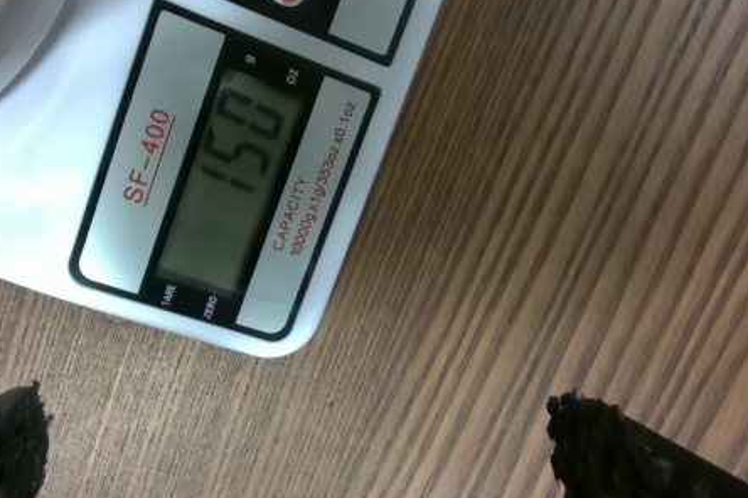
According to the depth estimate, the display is five inches from the camera.
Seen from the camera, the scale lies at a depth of five inches.
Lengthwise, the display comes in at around two inches.
